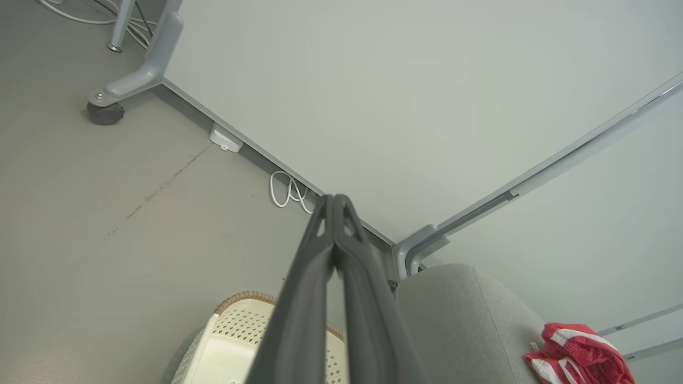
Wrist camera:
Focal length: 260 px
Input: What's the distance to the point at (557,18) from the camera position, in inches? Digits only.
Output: 21.0
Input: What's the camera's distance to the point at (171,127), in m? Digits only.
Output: 0.702
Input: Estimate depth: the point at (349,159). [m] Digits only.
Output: 0.788
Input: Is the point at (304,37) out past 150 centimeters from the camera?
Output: no
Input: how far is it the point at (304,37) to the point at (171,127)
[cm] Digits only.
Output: 43.4
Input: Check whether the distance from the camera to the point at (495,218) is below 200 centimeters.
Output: yes
